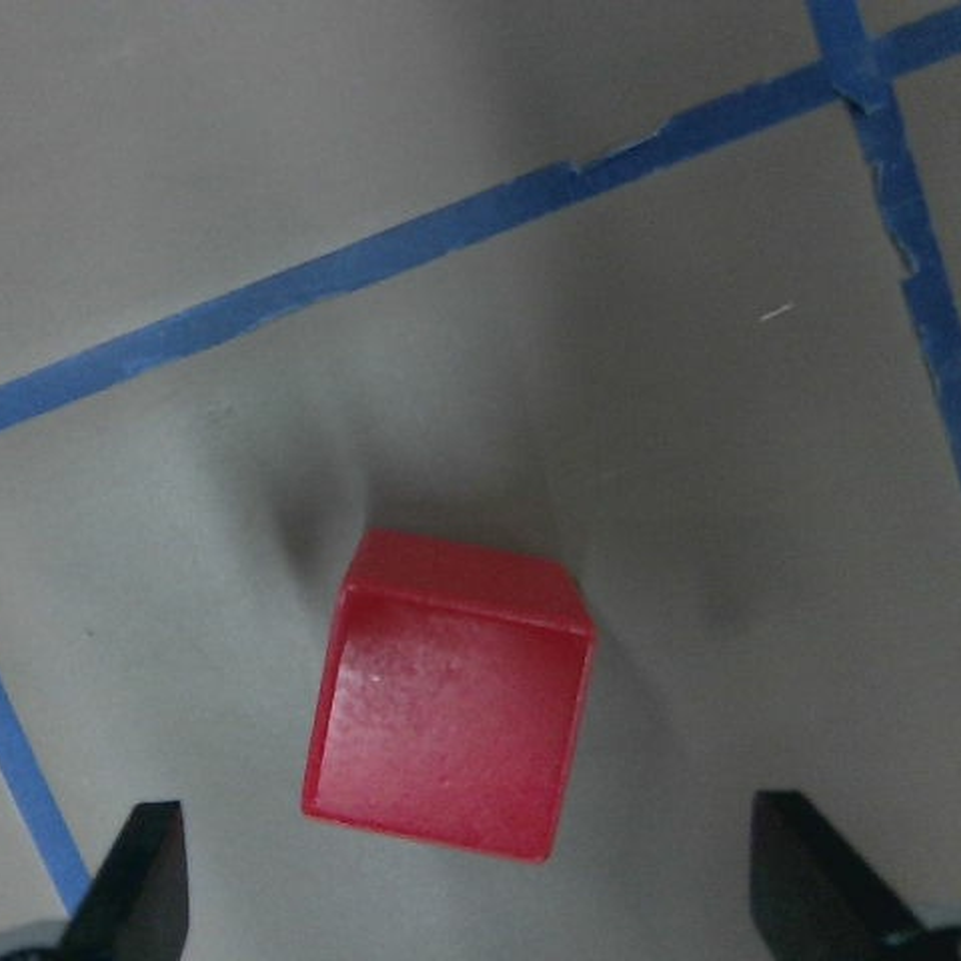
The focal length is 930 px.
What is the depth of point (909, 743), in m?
0.219
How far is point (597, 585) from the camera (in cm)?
21.7
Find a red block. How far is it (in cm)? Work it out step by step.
Location: (461, 645)
Endpoints: (326, 669), (579, 718)
Span in the image = sqrt((579 - 326)^2 + (718 - 669)^2) = 258 px
True span: about 4.7 cm
Distance from the camera = focal length * true span / span in the image = 930 * 4.7 / 258 = 16.9 cm
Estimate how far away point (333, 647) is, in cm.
17.1
